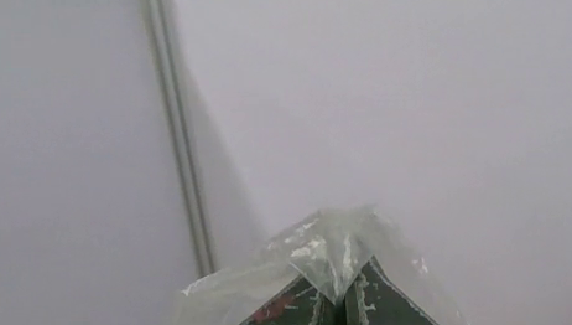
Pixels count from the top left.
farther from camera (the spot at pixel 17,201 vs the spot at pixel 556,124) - the spot at pixel 17,201
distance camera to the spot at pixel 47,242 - 864 millimeters
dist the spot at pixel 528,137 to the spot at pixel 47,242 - 713 millimeters
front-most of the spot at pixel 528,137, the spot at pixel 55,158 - the spot at pixel 528,137
